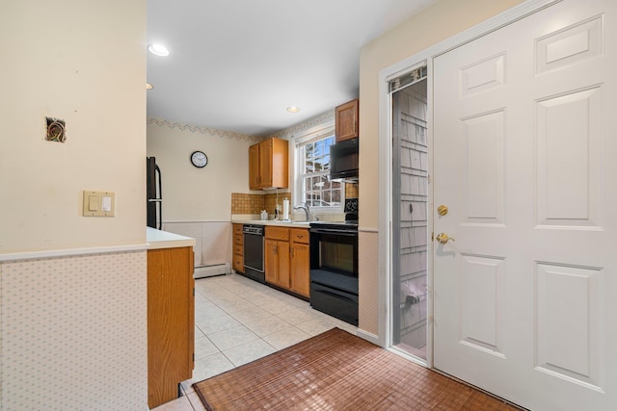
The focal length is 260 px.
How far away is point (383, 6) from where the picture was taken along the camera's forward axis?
1.77 meters

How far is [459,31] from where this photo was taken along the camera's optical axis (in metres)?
1.63

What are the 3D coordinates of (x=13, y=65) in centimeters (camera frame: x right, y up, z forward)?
(-115, 55, 103)

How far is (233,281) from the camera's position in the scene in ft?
13.1

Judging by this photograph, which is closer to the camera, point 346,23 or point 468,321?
point 468,321

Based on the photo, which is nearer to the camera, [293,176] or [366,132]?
[366,132]

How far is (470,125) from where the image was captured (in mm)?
1589

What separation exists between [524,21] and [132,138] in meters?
2.10

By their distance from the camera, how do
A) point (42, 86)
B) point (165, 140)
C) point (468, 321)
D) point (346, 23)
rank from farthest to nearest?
1. point (165, 140)
2. point (346, 23)
3. point (468, 321)
4. point (42, 86)

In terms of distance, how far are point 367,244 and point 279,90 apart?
201 centimetres

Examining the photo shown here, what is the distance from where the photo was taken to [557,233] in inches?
51.1

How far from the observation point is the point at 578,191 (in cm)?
124

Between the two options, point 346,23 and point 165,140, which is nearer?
point 346,23

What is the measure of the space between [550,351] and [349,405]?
1053 millimetres

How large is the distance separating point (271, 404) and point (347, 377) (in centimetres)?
51

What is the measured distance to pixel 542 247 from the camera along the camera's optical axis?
134cm

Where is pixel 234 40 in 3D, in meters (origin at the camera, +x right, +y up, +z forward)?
(-0.59, 1.33, 2.13)

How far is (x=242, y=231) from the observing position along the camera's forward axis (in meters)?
4.32

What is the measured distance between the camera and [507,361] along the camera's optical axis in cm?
144

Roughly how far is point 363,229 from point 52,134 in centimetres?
196

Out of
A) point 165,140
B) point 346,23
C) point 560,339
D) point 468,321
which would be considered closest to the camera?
point 560,339

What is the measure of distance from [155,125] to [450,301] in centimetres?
429

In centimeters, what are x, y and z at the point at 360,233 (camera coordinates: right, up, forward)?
(44, -24, 224)
